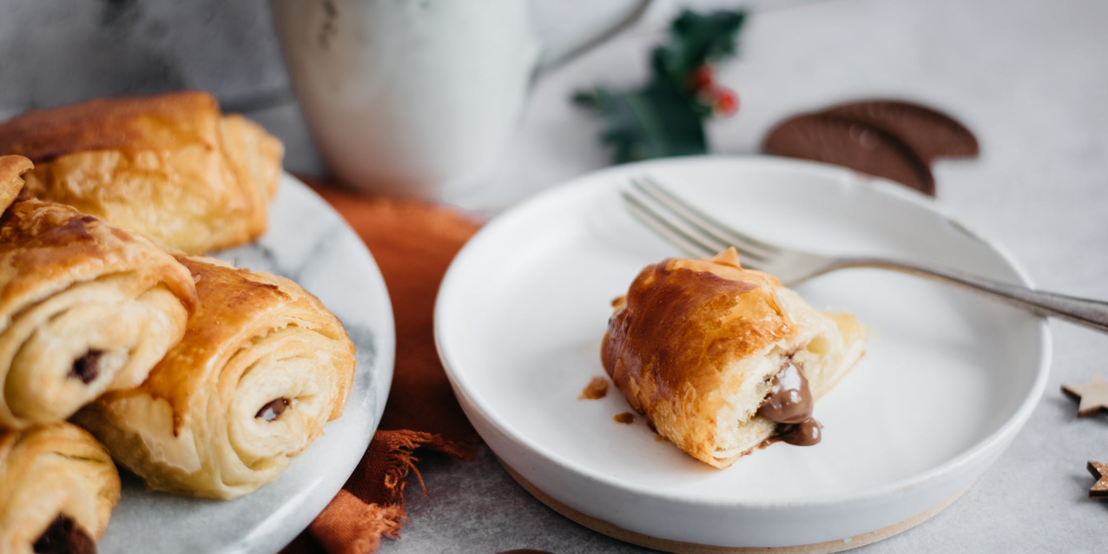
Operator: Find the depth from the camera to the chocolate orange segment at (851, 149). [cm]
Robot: Roughly 44.8 cm.
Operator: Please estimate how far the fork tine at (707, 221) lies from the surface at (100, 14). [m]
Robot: Roughly 0.231 m.
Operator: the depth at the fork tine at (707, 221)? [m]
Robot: Roughly 0.385 m.
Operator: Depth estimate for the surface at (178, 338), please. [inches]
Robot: Roughly 10.7 in.
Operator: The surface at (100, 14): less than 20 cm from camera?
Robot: No.
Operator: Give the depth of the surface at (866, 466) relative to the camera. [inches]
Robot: Roughly 11.7 in.
